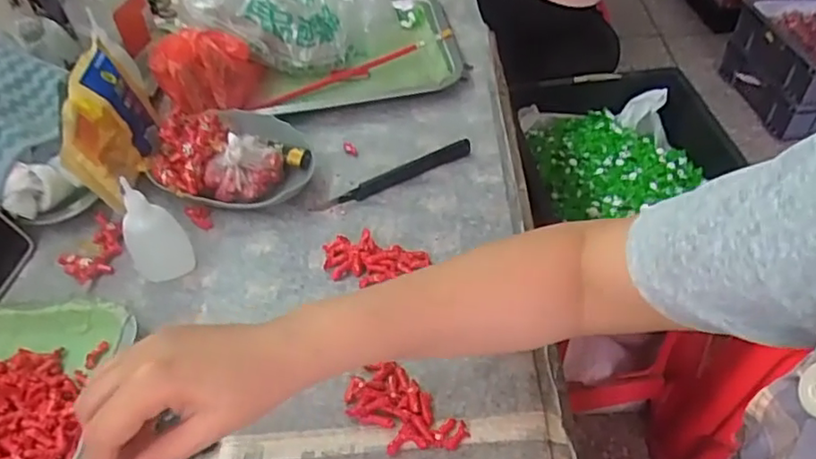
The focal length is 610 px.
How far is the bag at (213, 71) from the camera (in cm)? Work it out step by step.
Edge pixels: (149, 68), (264, 68)
Real size parallel to the image plane: about 11.7 cm
Size in pixels = 264 - 149 = 115 px
Distance = focal length * real size / size in pixels = 610 * 11.7 / 115 = 62.1 cm
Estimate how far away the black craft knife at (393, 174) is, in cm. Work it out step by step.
Edge pixels: (314, 210), (470, 145)
Real size parallel to the image plane: about 16.0 cm
Size in pixels = sqrt((470 - 314)^2 + (210 - 145)^2) = 169 px
Distance = focal length * real size / size in pixels = 610 * 16.0 / 169 = 57.8 cm
